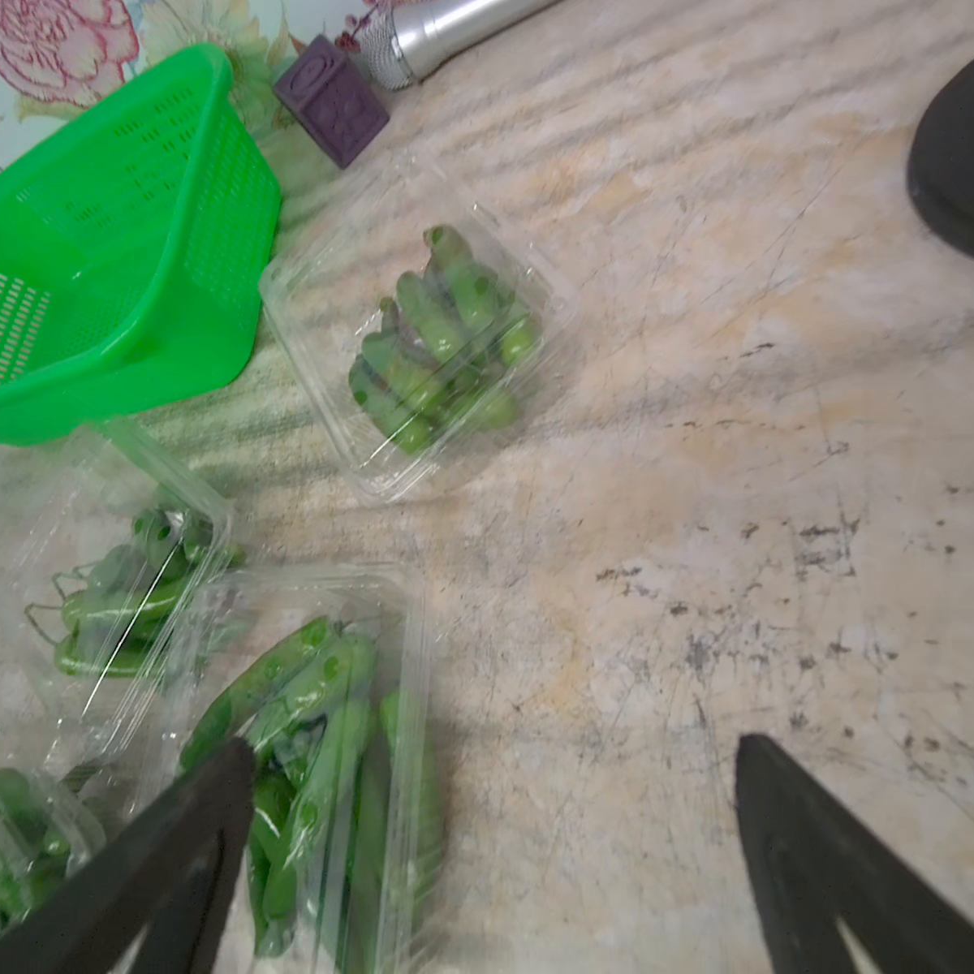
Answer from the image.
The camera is 24.8 centimetres above the table.
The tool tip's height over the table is 15.0 centimetres.
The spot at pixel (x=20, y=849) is 6.4 centimetres above the table.
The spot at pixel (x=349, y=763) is 3.8 centimetres above the table.
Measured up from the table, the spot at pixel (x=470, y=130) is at 0.0 centimetres.
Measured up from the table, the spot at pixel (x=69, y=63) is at 12.4 centimetres.
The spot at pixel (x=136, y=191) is 4.5 centimetres above the table.
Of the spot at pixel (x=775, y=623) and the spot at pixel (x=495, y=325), the spot at pixel (x=775, y=623) is lower.
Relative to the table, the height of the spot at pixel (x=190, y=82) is 9.0 centimetres.
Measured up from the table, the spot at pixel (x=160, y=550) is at 4.7 centimetres.
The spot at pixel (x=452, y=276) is 3.9 centimetres above the table.
